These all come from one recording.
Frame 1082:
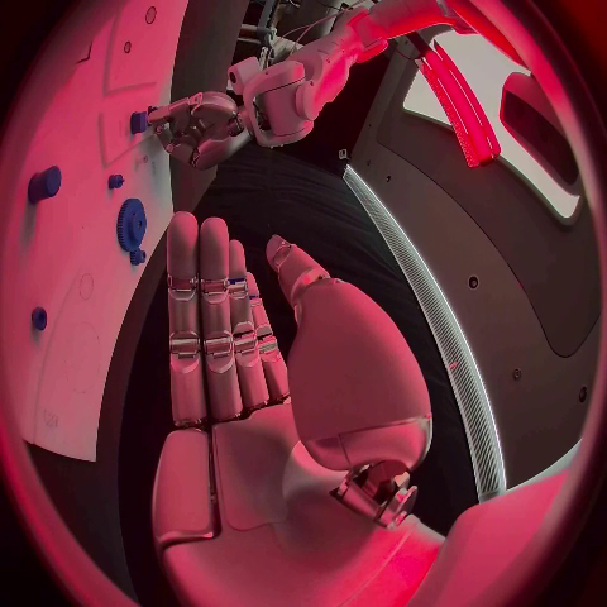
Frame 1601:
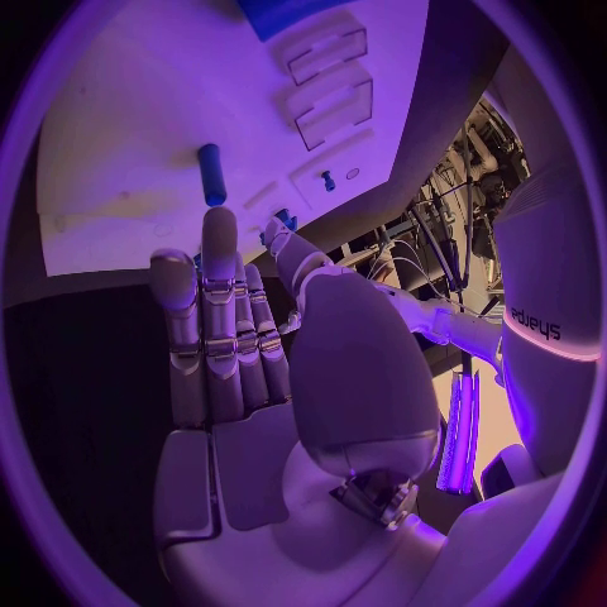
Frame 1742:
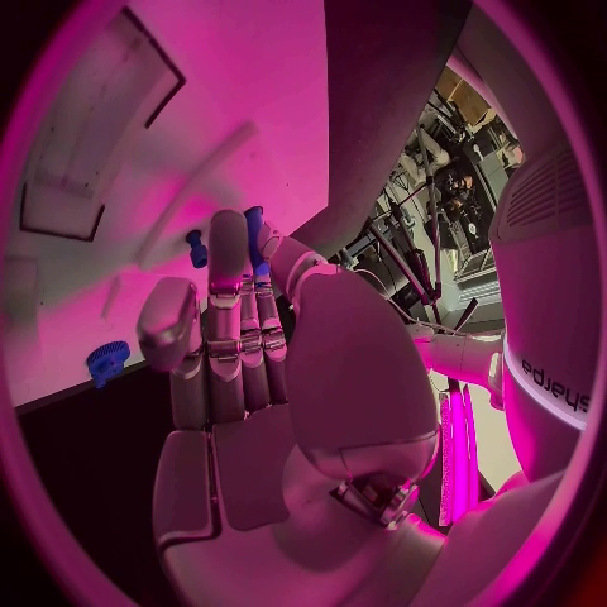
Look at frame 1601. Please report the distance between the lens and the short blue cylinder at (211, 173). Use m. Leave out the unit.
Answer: 0.096
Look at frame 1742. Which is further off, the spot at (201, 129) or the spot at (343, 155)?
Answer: spot at (343, 155)
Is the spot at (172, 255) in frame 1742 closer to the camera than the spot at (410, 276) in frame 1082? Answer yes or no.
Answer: yes
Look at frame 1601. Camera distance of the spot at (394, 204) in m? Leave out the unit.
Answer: 0.447
